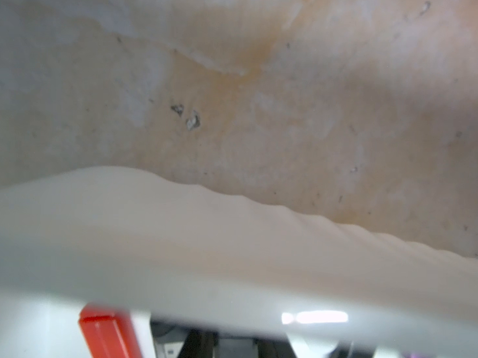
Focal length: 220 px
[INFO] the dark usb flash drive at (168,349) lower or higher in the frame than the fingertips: Lower
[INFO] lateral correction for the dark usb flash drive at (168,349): Left: 0.033 meters
